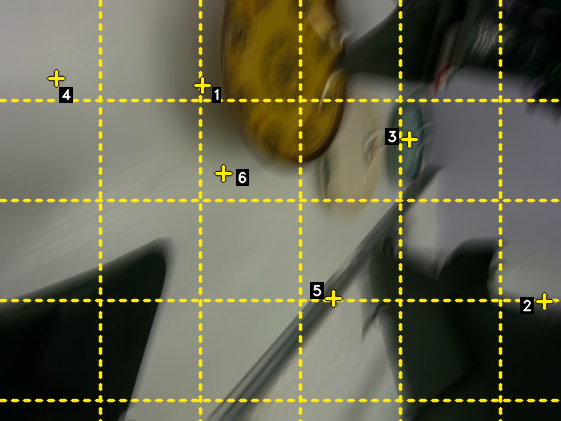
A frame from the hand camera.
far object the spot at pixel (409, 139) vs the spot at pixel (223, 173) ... spot at pixel (409, 139)
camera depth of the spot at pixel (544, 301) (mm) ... 413
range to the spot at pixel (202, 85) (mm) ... 242
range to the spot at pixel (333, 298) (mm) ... 450
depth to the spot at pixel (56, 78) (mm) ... 172
